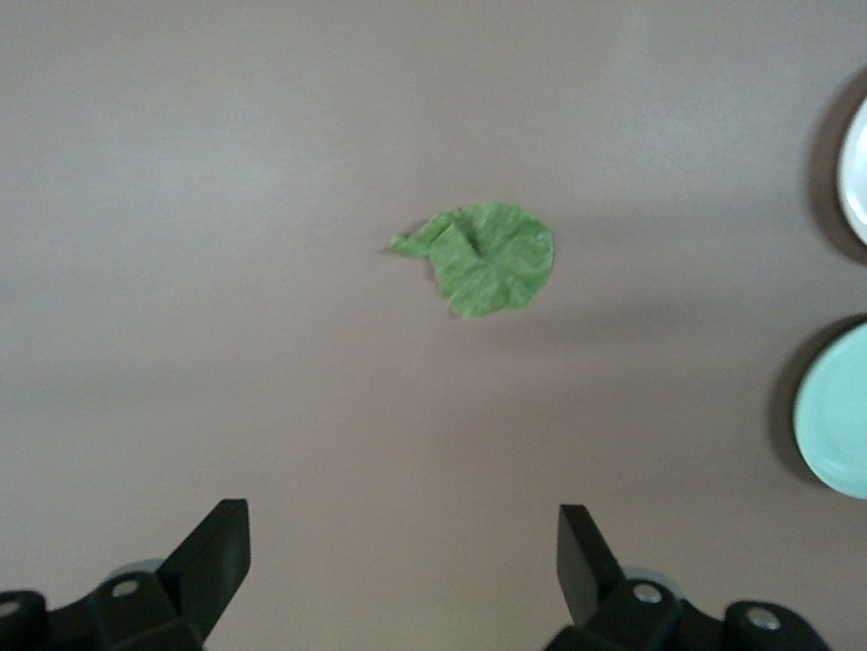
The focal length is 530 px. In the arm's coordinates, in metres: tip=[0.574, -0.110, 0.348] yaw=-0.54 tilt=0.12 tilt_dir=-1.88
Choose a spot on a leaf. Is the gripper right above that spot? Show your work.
Leaf: at (489, 251)
Where the gripper would land: (416, 320)
Offset right in the image ≈ 0.069 m
Offset up in the image ≈ 0.065 m
Image right, in the arm's axes = (cos(yaw), sin(yaw)) = (cos(-0.54), sin(-0.54)) = (0.858, -0.514)
Image up, in the arm's axes = (-sin(yaw), cos(yaw)) = (0.514, 0.858)
Move = offset right × image right + offset up × image up = 0.069 × (0.858, -0.514) + 0.065 × (0.514, 0.858) = (0.093, 0.020) m
Target = tip + move = (0.574, -0.110) + (0.093, 0.020) = (0.667, -0.090) m
Distance to move = √(0.093² + 0.020²) = 0.095 m
Lined up (within 0.02 m)? 0.095 ≥ 0.02, so no
